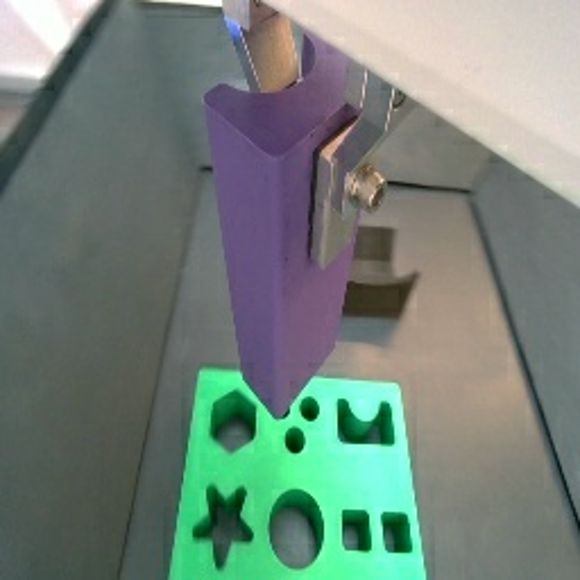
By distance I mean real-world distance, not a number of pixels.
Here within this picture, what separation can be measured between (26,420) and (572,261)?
671mm

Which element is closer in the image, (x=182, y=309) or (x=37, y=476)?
(x=37, y=476)

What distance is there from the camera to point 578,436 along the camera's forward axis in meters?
0.418

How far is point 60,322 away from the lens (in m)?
0.358

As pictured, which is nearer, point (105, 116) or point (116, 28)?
point (105, 116)

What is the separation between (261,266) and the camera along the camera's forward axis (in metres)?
0.148

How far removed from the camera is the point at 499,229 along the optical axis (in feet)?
1.924

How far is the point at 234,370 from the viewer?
458 millimetres

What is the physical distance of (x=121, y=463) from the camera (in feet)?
1.221

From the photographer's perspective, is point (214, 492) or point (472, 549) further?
point (472, 549)

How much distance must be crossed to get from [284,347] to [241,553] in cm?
21.4

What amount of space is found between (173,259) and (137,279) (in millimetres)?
72

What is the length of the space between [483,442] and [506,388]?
0.077 metres

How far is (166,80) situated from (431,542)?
64.2 cm

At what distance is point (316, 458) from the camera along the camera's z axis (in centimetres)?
36.2

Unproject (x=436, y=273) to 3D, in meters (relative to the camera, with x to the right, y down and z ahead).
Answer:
(0.241, -0.023, 0.558)

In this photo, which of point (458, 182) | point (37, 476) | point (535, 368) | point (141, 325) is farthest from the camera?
point (458, 182)

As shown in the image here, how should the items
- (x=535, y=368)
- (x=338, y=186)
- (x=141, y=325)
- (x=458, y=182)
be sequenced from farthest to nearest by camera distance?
(x=458, y=182) → (x=535, y=368) → (x=141, y=325) → (x=338, y=186)

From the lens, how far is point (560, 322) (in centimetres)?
47.4

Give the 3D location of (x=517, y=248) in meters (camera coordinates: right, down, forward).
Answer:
(0.369, -0.052, 0.553)

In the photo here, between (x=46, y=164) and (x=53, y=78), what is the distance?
128 mm

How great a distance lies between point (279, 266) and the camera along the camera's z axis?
0.471 ft

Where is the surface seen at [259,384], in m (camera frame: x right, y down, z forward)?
(-0.014, 0.041, 0.211)
